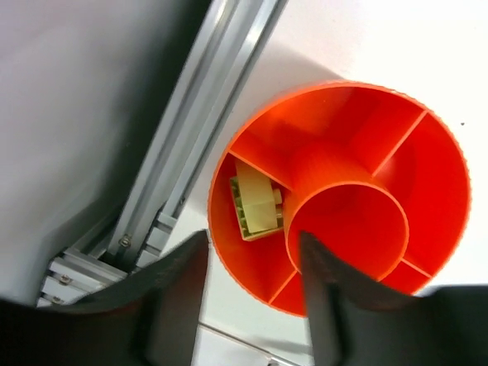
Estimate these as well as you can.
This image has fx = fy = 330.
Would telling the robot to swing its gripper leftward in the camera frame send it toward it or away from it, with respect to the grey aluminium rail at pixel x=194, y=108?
toward it
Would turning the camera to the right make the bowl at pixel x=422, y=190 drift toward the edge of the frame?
no
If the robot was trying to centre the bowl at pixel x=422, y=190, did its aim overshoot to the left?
yes
